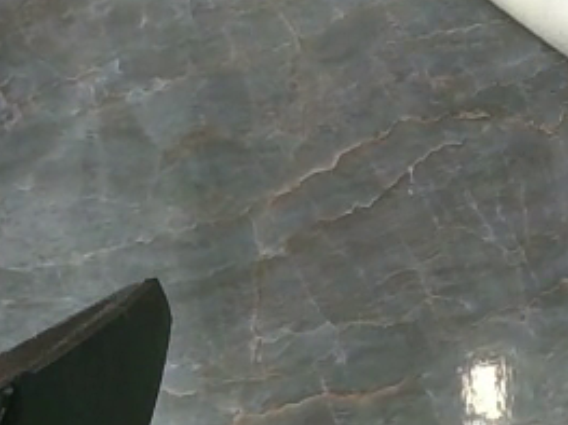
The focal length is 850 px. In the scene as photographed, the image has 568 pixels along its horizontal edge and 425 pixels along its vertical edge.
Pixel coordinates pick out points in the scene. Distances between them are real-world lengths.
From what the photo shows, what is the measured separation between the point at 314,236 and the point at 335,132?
4.5 cm

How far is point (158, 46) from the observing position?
1.179ft

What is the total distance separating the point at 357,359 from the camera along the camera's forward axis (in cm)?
34.8

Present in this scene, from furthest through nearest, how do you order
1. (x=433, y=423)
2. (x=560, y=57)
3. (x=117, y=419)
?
(x=560, y=57) > (x=433, y=423) > (x=117, y=419)

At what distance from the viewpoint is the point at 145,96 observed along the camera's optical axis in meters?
0.36

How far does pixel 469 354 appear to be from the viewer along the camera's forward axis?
351mm

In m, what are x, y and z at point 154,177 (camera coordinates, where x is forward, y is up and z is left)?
(0.352, 0.014, 0.051)

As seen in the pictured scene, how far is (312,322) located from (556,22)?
0.17m

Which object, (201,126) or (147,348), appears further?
(201,126)

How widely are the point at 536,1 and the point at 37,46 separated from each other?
0.21 m

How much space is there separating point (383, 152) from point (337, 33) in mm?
55

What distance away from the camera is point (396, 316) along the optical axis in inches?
13.83

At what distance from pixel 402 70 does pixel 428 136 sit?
0.03 meters

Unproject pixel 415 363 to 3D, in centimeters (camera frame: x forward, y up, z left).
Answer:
(34.9, -6.3, -5.5)

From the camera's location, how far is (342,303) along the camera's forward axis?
1.150ft

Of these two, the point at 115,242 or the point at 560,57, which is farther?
the point at 560,57

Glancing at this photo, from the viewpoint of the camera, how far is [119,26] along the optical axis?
359 mm

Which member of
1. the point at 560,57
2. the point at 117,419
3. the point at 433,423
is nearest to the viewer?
the point at 117,419

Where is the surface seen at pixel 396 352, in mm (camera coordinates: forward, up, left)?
(349, -58, -47)

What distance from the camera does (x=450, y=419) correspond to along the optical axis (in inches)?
13.67

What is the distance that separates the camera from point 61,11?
35.9 centimetres

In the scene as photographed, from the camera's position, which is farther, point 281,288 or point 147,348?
point 281,288

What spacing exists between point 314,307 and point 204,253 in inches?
1.94
